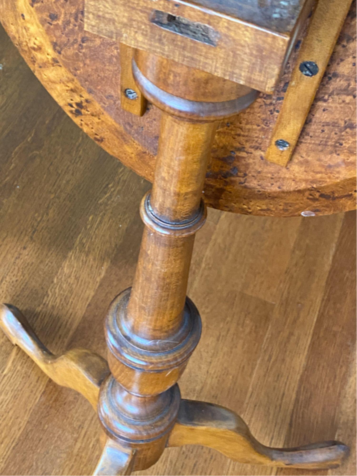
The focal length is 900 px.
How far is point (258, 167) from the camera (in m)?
0.998
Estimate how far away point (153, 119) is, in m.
1.004
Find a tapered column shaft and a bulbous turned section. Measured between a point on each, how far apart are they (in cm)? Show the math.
Tapered column shaft: at (171, 208), depth: about 93.8 cm
Bulbous turned section: at (147, 353), depth: about 108.6 cm
Difference across the image: about 17.3 cm
Depth difference = 108.6 - 93.8 = 14.8 cm
Distance = sqrt(difference across the image^2 + depth difference^2) = sqrt(17.3^2 + 14.8^2) = 22.8 cm
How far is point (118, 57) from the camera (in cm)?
96.5
